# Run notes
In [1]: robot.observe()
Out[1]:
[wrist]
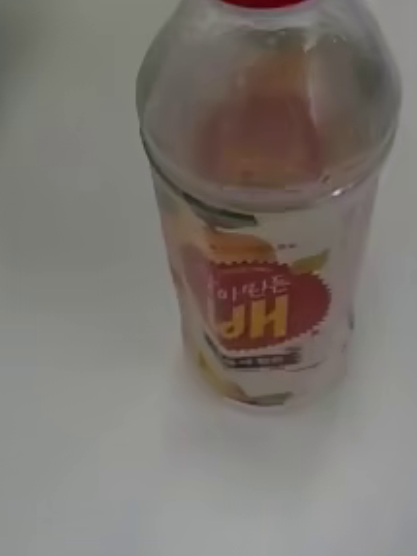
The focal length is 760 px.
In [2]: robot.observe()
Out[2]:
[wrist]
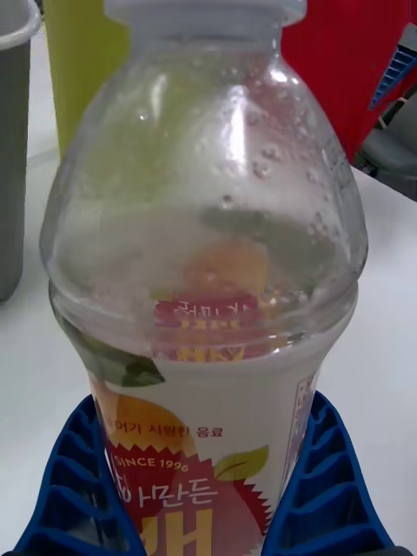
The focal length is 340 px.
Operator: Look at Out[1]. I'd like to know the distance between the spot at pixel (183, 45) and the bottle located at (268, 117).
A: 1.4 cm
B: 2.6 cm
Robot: B
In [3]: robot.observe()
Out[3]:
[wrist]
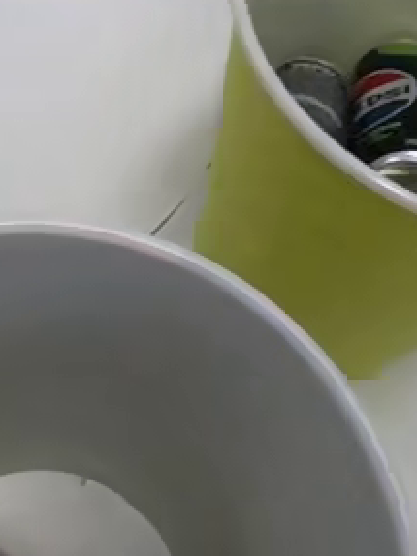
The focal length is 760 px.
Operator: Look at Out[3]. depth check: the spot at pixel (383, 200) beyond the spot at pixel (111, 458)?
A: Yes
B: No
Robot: B
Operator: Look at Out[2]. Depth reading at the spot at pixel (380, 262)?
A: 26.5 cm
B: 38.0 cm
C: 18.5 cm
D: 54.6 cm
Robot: D
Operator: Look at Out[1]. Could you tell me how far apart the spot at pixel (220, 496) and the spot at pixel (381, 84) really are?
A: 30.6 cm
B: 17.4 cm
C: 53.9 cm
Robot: B
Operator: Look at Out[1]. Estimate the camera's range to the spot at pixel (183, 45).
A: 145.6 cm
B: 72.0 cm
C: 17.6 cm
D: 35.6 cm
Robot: C
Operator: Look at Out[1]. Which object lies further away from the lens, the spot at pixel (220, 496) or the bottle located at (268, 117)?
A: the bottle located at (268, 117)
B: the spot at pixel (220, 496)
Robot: B
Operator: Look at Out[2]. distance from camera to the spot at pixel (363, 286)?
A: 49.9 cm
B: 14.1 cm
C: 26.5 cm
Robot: A
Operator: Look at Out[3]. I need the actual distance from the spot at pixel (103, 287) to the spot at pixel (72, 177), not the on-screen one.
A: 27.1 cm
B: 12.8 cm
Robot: A
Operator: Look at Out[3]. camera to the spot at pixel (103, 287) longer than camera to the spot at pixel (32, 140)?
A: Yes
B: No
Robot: B
